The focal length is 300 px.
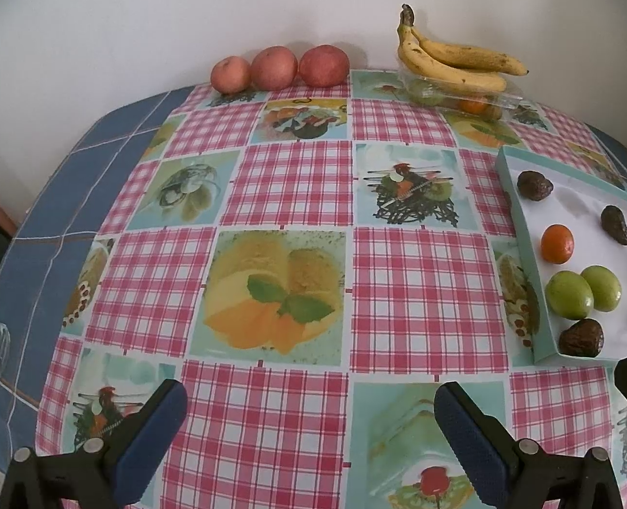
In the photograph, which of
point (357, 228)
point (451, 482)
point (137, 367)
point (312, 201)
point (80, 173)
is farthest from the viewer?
point (80, 173)

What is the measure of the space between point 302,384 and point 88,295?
0.773 feet

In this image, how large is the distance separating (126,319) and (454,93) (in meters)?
0.456

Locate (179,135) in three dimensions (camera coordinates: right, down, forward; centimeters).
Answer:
(-19.0, -17.7, 37.5)

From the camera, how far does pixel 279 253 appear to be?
9.65 inches

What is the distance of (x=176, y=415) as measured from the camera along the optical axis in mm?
84

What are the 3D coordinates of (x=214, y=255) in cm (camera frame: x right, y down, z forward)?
(-8.6, -0.1, 25.0)

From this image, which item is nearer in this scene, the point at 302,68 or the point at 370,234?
the point at 370,234

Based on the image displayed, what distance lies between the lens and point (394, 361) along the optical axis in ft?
0.615

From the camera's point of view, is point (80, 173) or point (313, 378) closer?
point (313, 378)

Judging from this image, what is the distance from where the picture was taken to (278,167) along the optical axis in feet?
1.007

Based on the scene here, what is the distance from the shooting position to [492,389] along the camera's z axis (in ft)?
0.550

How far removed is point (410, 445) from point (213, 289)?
0.188m

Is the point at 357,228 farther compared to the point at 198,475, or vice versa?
the point at 357,228

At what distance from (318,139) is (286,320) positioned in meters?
0.216

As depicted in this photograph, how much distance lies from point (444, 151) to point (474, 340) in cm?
21.5

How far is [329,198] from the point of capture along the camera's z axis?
276 mm

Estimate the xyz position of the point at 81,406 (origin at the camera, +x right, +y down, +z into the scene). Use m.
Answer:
(-0.204, 0.124, 0.174)

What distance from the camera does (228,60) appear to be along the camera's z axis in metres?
0.406

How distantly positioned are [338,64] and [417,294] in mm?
365

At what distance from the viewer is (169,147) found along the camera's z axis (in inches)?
14.30

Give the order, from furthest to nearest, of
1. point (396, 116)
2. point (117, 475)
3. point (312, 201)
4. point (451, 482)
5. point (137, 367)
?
point (396, 116), point (312, 201), point (137, 367), point (451, 482), point (117, 475)

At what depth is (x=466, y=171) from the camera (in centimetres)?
28.7
